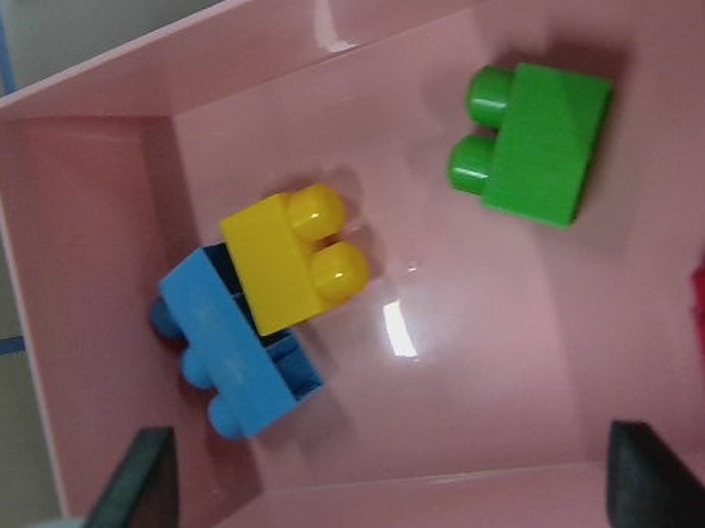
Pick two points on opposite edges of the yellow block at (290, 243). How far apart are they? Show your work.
Actual size ≈ 6.2 cm
Edges: (271, 196), (319, 313)
Apparent size = √((319 - 271)² + (313 - 196)²) = 126 px
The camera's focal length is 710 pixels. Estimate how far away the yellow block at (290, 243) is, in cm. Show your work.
Depth = focal length × actual size / apparent size = 710 × 6.2 / 126 = 34.9 cm
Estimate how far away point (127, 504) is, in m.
0.12
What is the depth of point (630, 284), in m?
0.32
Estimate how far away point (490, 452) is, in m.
0.35
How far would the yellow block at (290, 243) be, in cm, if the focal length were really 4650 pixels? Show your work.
Depth = focal length × actual size / apparent size = 4650 × 6.2 / 126 = 228.8 cm
